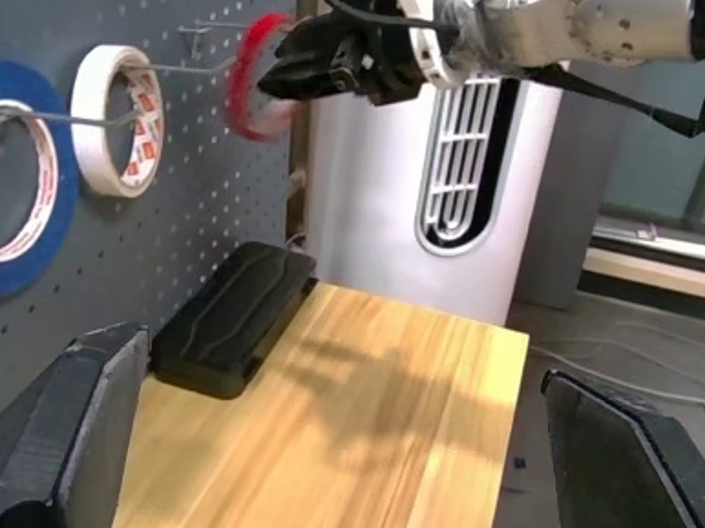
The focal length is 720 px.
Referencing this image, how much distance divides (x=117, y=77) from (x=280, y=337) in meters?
0.287

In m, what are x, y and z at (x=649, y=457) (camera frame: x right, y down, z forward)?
(0.040, 0.026, 0.097)

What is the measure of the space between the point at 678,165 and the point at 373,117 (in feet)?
4.520

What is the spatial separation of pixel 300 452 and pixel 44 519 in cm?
47.1

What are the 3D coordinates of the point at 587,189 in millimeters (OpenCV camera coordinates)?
(553, -174, 1779)

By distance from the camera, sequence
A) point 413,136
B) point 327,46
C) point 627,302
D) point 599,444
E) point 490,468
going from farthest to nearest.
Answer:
point 627,302
point 413,136
point 490,468
point 327,46
point 599,444

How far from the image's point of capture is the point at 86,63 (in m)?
0.403

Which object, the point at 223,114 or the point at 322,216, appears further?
the point at 322,216

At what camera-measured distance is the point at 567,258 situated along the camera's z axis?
1.879 meters

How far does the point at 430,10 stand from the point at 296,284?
318 millimetres

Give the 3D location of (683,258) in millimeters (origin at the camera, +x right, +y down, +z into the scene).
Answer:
(876, -10, 1982)

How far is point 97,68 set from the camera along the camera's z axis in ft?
1.317

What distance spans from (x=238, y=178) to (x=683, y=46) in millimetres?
403

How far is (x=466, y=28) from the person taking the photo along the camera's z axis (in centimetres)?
39.0

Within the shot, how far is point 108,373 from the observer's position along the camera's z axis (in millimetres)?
95

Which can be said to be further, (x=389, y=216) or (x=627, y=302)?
(x=627, y=302)

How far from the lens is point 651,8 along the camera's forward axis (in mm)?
339

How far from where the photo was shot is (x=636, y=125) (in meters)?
2.002

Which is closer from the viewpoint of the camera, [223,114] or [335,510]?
[335,510]

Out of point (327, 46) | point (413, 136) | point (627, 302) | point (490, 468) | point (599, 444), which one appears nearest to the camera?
point (599, 444)

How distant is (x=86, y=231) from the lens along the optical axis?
438 millimetres

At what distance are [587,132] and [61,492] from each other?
1.759 metres

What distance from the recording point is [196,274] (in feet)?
1.994
